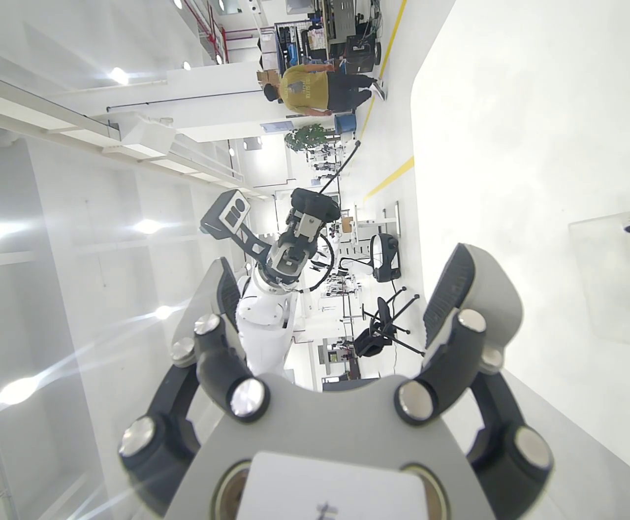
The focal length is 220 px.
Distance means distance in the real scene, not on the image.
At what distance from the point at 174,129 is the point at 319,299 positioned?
16.702 feet

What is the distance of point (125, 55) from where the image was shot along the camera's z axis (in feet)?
12.795

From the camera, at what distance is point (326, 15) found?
9.600ft

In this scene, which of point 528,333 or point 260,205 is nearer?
point 528,333

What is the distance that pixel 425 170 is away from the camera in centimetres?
53.3

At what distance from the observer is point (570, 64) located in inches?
7.99

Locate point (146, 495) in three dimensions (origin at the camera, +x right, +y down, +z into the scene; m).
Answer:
(-0.043, 0.057, 0.049)

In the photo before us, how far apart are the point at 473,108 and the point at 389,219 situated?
104.91 inches

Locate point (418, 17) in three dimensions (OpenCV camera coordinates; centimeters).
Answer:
(70.8, -188.6, 183.7)

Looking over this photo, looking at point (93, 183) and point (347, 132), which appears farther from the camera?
point (347, 132)

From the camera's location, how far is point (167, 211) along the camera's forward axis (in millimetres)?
4740

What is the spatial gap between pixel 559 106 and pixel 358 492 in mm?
335

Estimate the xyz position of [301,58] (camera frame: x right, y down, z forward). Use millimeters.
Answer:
(-629, -3571, 4231)

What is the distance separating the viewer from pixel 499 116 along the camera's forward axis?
0.958 feet

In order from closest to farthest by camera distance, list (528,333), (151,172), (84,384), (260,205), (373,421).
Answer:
(373,421) → (528,333) → (84,384) → (151,172) → (260,205)

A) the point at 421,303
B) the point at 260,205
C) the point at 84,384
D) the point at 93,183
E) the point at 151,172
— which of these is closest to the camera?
the point at 421,303

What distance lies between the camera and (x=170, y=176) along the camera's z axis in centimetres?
496.1

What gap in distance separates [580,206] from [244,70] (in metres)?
5.760

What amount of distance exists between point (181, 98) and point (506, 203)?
19.276ft

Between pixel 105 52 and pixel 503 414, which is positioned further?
pixel 105 52

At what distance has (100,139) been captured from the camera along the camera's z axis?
3.574 meters

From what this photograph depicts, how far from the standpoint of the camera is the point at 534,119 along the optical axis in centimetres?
24.5
